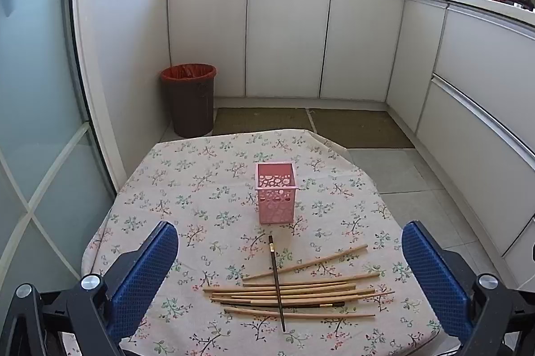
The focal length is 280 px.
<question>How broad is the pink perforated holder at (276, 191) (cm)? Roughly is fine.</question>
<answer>7 centimetres or so.</answer>
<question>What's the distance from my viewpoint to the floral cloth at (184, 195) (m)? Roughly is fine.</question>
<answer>0.59 metres or so.</answer>
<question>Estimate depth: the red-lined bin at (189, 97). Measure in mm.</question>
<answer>Close to 1139 millimetres.</answer>
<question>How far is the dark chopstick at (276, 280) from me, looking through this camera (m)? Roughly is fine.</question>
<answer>Approximately 0.42 metres.</answer>
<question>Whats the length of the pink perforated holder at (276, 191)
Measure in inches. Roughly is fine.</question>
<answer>Roughly 5 inches.</answer>
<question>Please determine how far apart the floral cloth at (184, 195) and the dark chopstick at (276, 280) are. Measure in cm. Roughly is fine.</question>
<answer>Around 30 centimetres, point to point.</answer>
